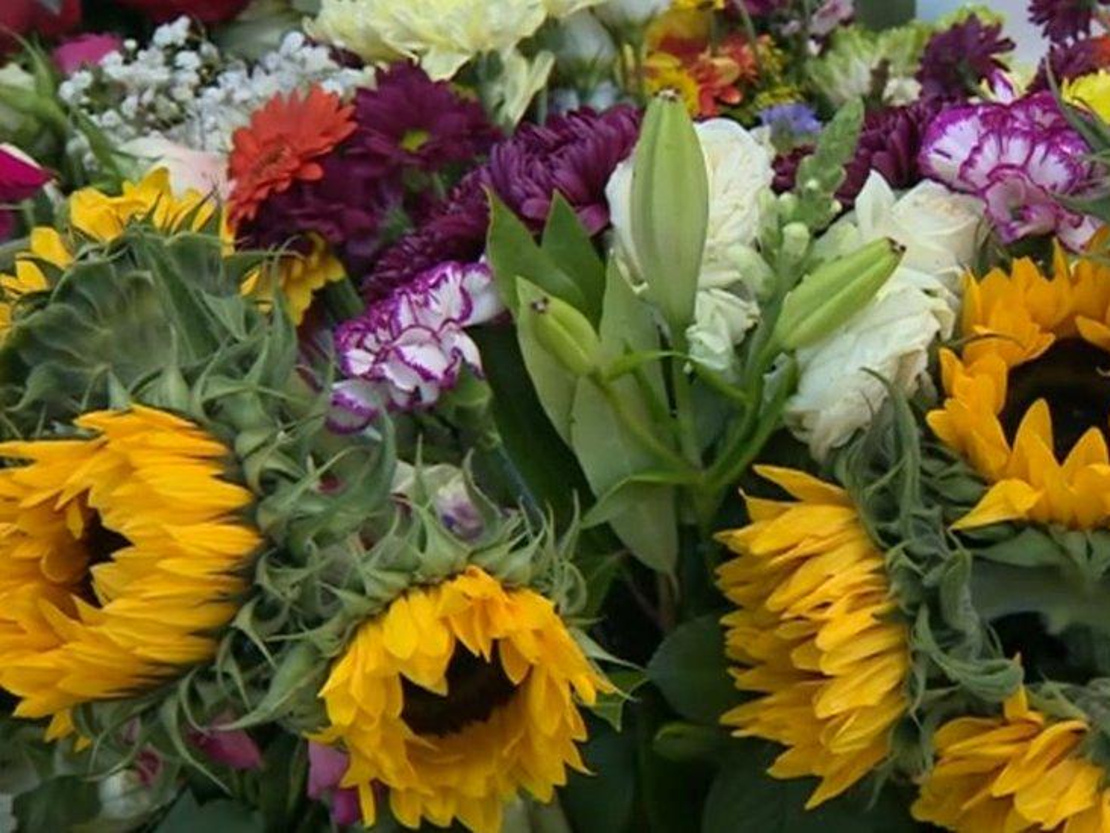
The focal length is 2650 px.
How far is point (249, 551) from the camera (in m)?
0.75
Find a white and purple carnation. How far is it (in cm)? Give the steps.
Position in the image: (1015, 166)
Endpoints: (936, 117), (1098, 223)
Span in pixels = √((1098 − 936)² + (223 − 117)²) = 194 px
Physical span ≈ 6.6 cm
Distance from the camera = focal length × physical span / span in pixels = 2650 × 6.6 / 194 = 90.2 cm
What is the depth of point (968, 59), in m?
1.20
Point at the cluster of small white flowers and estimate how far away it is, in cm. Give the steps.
Position in the image: (196, 87)
Endpoints: (62, 99), (369, 72)
Span in pixels = √((369 − 62)² + (99 − 72)²) = 308 px
Physical span ≈ 13.7 cm
Distance from the camera = focal length × physical span / span in pixels = 2650 × 13.7 / 308 = 117.9 cm
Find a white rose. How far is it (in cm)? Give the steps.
Position in the image: (890, 313)
Endpoints: (815, 455), (945, 191)
Span in pixels = √((945 − 815)² + (455 − 191)²) = 294 px
Physical span ≈ 9.5 cm
Distance from the camera = focal length × physical span / span in pixels = 2650 × 9.5 / 294 = 85.6 cm
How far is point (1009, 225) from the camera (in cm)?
89.9
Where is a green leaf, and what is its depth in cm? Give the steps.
Position in the image: (619, 445)
Endpoints: (610, 275), (643, 563)
Span in pixels = √((643 − 610)² + (563 − 275)²) = 290 px
Physical span ≈ 9.4 cm
Distance from the camera = focal length × physical span / span in pixels = 2650 × 9.4 / 290 = 85.9 cm
